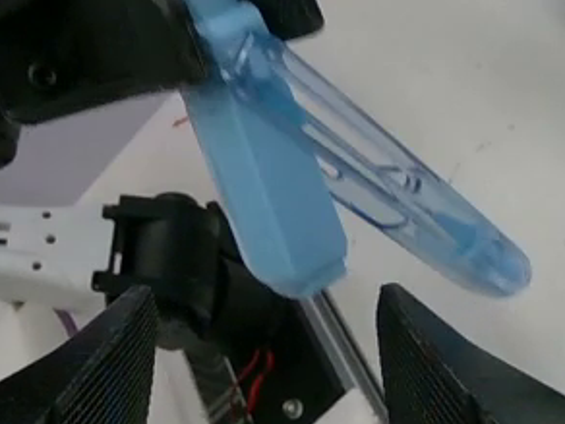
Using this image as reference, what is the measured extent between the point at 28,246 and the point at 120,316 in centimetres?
36.1

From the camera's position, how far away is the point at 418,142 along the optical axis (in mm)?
547

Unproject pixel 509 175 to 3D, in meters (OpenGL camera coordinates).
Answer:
(0.145, 0.024, -0.486)

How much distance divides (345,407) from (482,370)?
410mm

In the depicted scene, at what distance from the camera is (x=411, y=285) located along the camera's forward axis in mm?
505

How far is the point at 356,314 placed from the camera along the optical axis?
1.724ft

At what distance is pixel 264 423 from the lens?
53.5 centimetres

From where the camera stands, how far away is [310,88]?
11.9cm

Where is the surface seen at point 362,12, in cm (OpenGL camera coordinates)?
(6.8, 16.9, -64.0)

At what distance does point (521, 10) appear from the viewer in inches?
20.81

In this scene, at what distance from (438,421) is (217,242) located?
0.42 meters

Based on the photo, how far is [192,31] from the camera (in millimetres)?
107

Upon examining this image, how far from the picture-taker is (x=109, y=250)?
0.47 metres

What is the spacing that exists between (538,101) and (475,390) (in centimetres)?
43.5

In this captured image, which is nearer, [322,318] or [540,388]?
[540,388]

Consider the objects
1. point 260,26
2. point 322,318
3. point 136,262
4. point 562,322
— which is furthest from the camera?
point 322,318

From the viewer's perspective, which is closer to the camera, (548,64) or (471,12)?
(548,64)

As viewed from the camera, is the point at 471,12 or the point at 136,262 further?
the point at 471,12

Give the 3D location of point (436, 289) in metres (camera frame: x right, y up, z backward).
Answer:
(0.098, -0.049, -0.490)

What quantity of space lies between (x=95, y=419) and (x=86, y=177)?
73.0 centimetres

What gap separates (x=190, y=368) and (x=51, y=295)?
0.575 ft

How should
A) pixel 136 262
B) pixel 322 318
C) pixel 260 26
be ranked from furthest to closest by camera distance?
pixel 322 318 > pixel 136 262 > pixel 260 26

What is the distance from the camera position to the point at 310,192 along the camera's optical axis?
12.2 centimetres
